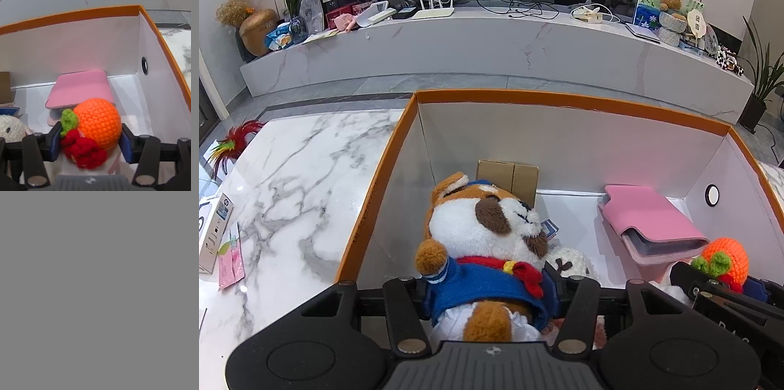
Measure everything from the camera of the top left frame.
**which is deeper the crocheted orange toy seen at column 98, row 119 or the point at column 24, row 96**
the point at column 24, row 96

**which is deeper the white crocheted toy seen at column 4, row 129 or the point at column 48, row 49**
the point at column 48, row 49

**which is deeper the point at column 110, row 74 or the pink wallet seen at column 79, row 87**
the point at column 110, row 74

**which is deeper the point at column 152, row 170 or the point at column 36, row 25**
the point at column 36, row 25

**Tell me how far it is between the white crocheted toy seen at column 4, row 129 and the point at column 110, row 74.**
17.1 centimeters

